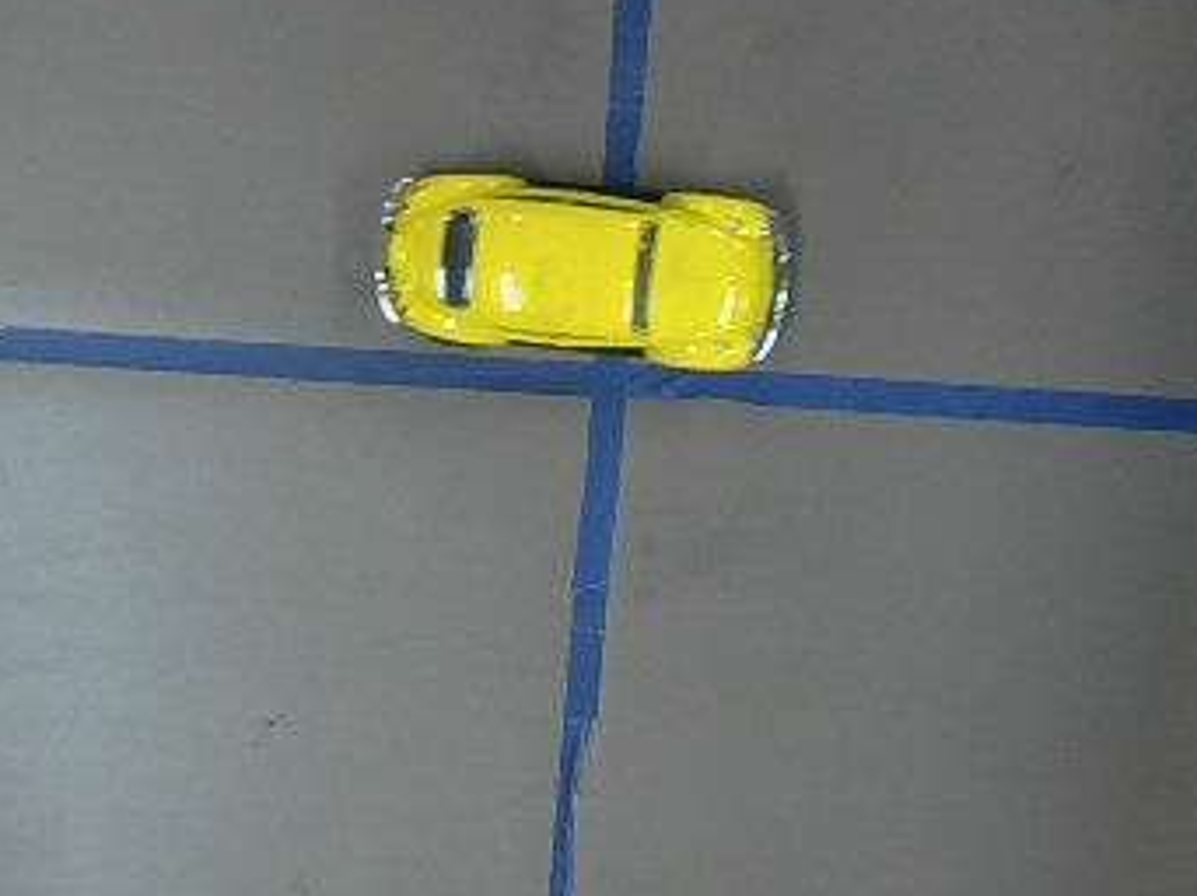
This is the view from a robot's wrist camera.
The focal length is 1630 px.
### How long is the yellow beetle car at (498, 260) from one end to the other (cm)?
11.2 cm.

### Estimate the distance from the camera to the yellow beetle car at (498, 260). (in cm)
44.6 cm.

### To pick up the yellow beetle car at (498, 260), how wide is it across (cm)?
4.3 cm.

